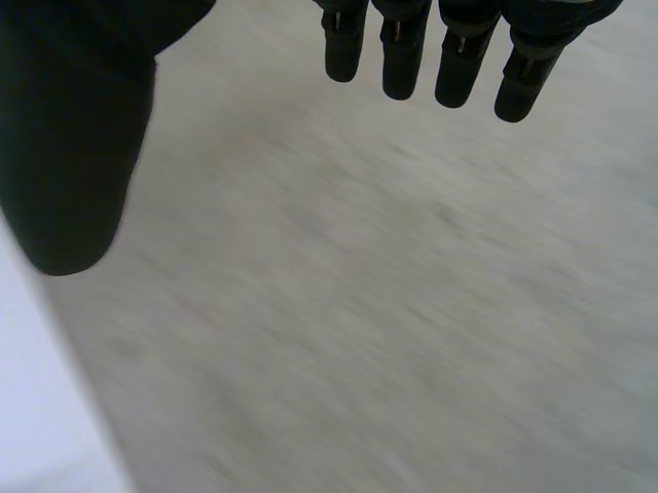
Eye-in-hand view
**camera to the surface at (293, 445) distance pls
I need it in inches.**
About 21.1 inches.

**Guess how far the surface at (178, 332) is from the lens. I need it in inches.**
About 22.4 inches.

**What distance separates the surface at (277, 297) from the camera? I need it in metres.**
Somewhere near 0.579 metres.

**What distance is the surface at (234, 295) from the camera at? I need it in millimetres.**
580 millimetres, roughly.

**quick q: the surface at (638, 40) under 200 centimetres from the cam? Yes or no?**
yes

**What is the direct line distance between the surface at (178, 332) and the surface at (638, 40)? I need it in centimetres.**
Estimated: 87.3 centimetres.

